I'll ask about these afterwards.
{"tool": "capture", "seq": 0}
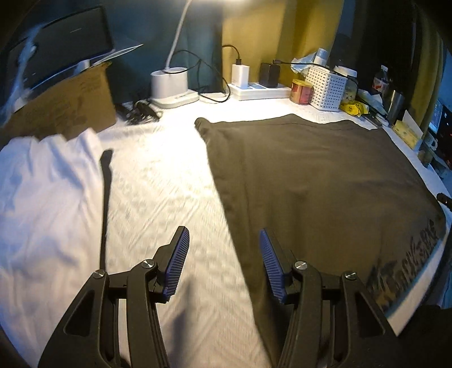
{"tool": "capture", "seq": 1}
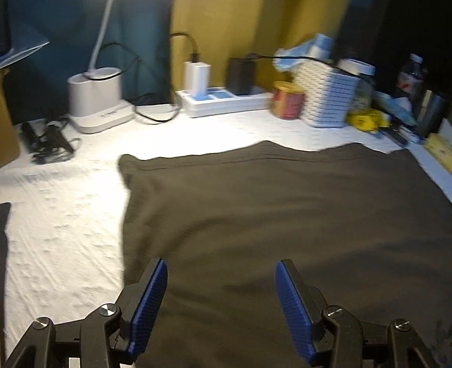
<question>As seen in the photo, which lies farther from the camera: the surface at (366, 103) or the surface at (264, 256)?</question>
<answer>The surface at (366, 103)</answer>
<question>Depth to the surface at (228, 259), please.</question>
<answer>187 mm</answer>
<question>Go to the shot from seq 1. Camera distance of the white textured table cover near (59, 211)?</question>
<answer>198 mm</answer>
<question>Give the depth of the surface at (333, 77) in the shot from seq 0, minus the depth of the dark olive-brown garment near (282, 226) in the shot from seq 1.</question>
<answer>90 mm</answer>
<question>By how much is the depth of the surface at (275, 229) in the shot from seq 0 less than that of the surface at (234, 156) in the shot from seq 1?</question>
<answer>148 mm</answer>
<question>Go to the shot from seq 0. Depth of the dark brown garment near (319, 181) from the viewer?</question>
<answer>201 mm</answer>
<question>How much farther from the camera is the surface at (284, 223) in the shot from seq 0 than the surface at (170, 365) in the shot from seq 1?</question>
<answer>39 mm</answer>
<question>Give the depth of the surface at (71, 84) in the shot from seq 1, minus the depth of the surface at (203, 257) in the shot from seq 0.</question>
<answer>148 mm</answer>
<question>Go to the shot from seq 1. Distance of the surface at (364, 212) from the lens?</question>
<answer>259 mm</answer>
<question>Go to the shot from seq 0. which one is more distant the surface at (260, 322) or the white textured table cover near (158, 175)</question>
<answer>The white textured table cover near (158, 175)</answer>
